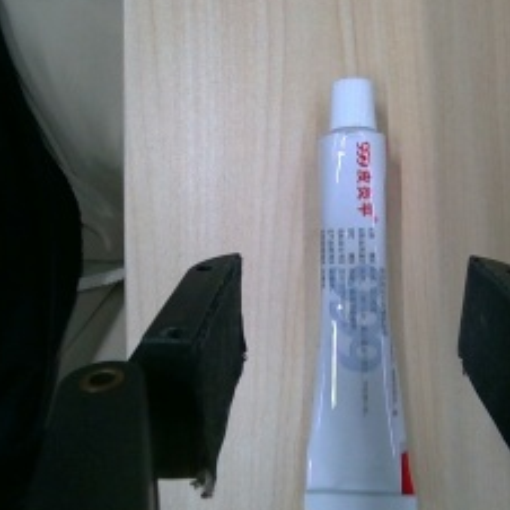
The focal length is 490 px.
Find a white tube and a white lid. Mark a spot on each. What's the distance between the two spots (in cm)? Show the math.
White tube: pixel (359, 488), depth ≈ 15.1 cm
White lid: pixel (353, 91), depth ≈ 15.1 cm
Difference in the image plane ≈ 12.2 cm
Depth difference = 15.1 - 15.1 = 0.0 cm
Distance = √(difference in the image plane² + depth difference²) = √(12.2² + 0.0²) = 12.2 cm
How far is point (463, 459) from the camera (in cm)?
15.6
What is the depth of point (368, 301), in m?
0.145
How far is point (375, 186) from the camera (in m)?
0.147
